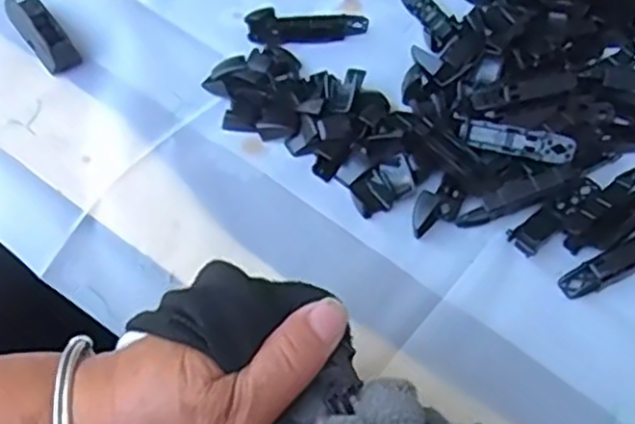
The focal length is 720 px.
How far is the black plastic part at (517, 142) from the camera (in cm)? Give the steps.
Opposite edges: (459, 129), (575, 153)
Physical size ≈ 6.6 cm
Size in the image = √((575 - 459)² + (153 - 129)²) = 118 px
Depth = focal length · physical size / size in the image = 720 · 6.6 / 118 = 40.3 cm
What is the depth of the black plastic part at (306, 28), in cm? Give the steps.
Opposite edges: (247, 25), (369, 25)
Physical size ≈ 7.9 cm
Size in the image = 369 - 247 = 122 px
Depth = focal length · physical size / size in the image = 720 · 7.9 / 122 = 46.6 cm
